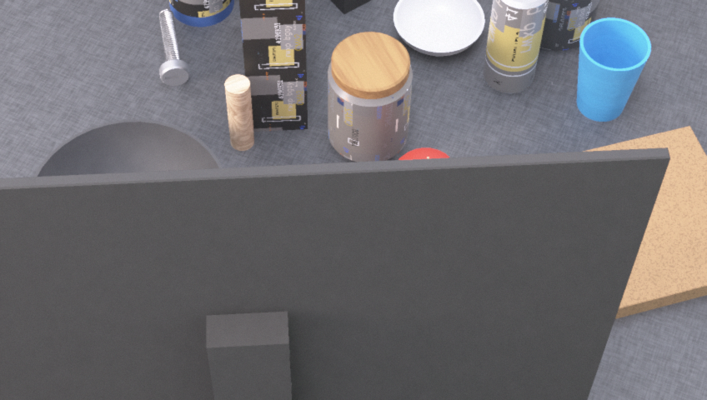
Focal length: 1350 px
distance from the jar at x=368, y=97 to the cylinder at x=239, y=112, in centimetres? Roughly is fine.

They're about 13 centimeters apart.

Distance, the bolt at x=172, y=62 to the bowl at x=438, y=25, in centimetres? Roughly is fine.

About 29 centimeters.

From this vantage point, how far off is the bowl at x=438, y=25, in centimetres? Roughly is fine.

Looks like 144 centimeters.

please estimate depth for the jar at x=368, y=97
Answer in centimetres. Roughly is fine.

Close to 125 centimeters.

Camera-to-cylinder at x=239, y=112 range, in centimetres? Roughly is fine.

129 centimeters or so.

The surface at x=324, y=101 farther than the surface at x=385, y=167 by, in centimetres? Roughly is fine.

Roughly 59 centimeters.

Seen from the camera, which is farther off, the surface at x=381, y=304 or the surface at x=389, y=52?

The surface at x=389, y=52 is farther.

